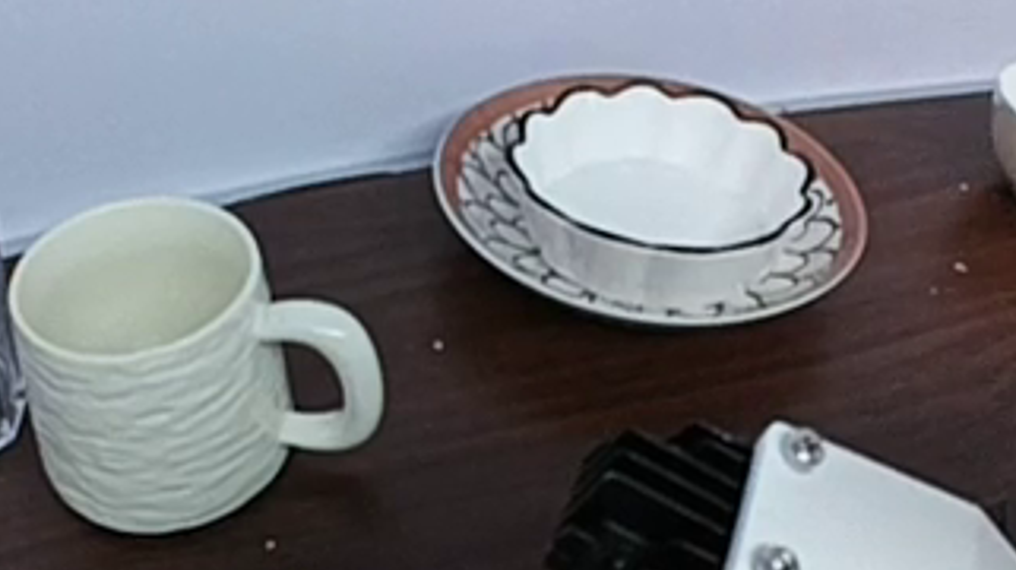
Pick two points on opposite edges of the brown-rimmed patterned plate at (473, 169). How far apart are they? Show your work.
Physical span ≈ 20.4 cm
Edge pixels: (434, 168), (866, 234)
Apparent span = sqrt((866 - 434)^2 + (234 - 168)^2) = 437 px
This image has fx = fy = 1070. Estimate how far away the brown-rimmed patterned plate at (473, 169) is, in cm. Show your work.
Depth = focal length * physical span / apparent span = 1070 * 20.4 / 437 = 49.9 cm
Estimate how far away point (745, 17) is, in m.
0.605
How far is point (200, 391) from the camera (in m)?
0.340
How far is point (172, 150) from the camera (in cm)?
51.9
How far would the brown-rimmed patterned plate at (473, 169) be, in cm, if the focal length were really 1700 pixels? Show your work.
Depth = focal length * physical span / apparent span = 1700 * 20.4 / 437 = 79.4 cm
